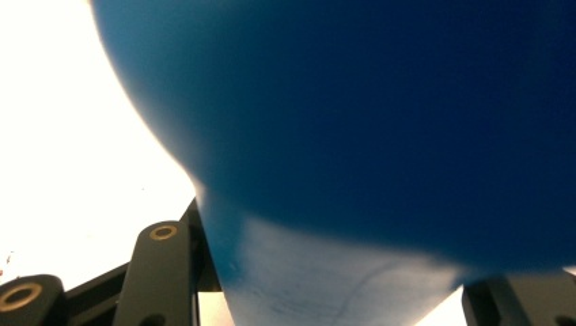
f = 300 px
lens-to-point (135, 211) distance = 180 mm
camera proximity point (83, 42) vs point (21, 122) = Point (21, 122)
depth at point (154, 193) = 188 mm
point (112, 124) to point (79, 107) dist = 36 mm
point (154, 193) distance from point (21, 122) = 128 mm
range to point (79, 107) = 231 mm
